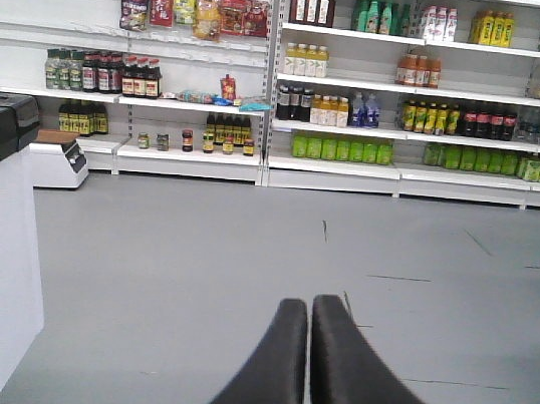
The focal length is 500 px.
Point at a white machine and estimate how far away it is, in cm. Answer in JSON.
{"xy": [58, 161], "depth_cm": 271.7}
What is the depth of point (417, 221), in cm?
295.0
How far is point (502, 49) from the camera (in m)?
3.074
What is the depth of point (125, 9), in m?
3.103
